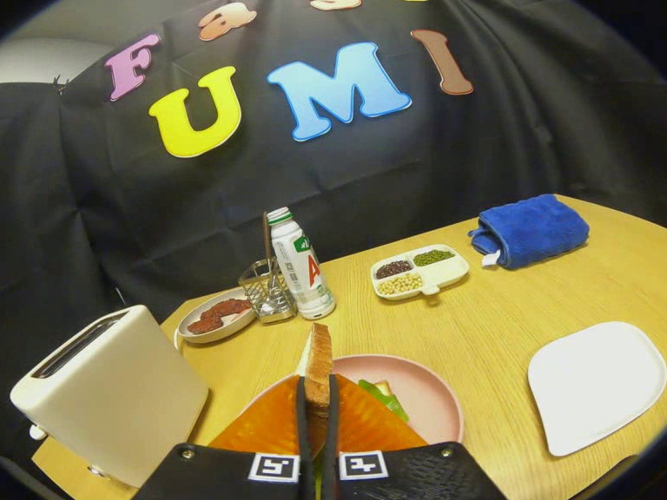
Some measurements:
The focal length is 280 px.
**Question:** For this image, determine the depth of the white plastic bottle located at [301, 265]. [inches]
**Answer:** 16.9 in.

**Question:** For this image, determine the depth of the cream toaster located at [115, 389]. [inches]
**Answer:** 6.7 in.

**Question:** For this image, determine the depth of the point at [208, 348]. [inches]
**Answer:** 17.4 in.

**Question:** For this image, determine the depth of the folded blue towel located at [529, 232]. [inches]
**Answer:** 14.8 in.

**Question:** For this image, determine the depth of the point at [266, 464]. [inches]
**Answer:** 2.2 in.

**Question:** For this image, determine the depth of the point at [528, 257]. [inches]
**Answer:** 14.5 in.

